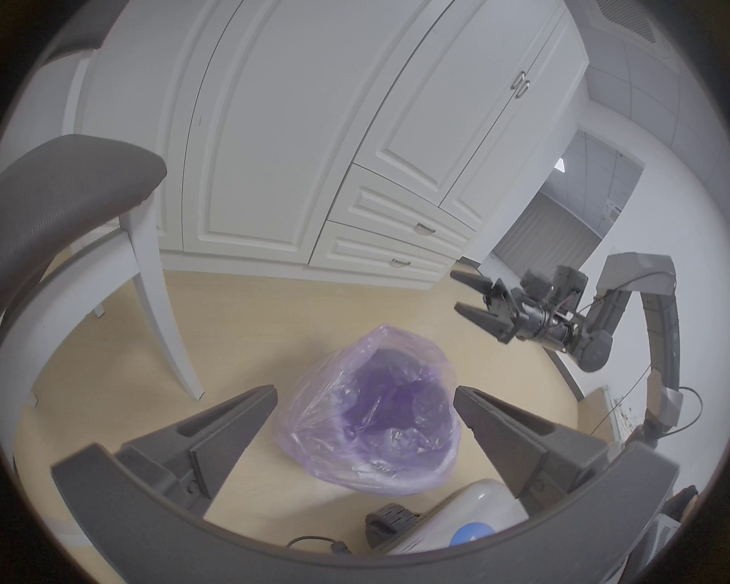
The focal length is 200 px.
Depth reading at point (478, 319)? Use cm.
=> About 22.1 cm
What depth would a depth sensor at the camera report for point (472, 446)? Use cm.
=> About 50.8 cm
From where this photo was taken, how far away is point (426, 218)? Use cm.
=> About 72.2 cm
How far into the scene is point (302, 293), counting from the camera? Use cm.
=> About 68.6 cm
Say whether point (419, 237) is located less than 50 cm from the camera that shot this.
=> No
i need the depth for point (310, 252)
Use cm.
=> About 64.6 cm
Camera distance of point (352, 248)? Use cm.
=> About 70.1 cm
